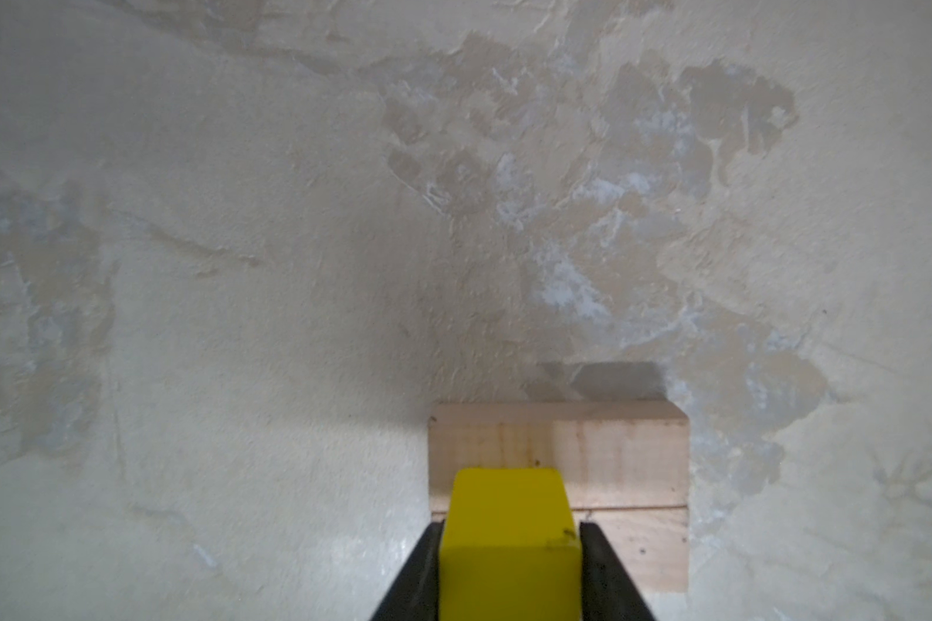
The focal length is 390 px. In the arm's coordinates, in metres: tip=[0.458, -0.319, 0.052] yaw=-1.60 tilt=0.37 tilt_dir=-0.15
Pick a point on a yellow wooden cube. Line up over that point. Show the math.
Yellow wooden cube: at (508, 511)
Where the gripper would land: (511, 512)
Gap right in the picture ≈ -0.001 m
Gap up in the picture ≈ 0.001 m
Picture right, in the arm's axes = (cos(yaw), sin(yaw)) = (cos(-1.60), sin(-1.60)) = (-0.029, -1.000)
Picture up, in the arm's axes = (-sin(yaw), cos(yaw)) = (1.000, -0.029)
Move = gap right · picture right + gap up · picture up = -0.001 · (-0.029, -1.000) + 0.001 · (1.000, -0.029) = (0.001, 0.001) m
Target = tip + move = (0.458, -0.319) + (0.001, 0.001) = (0.459, -0.318) m
Length of the move = √(0.001² + 0.001²) = 0.001 m
Already lined up (within 0.02 m)? 0.001 < 0.02, so yes
